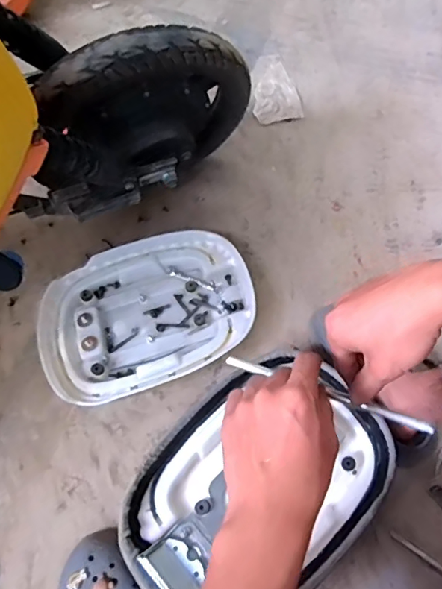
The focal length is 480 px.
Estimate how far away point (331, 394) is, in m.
0.402
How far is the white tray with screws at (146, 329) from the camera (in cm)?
82.6
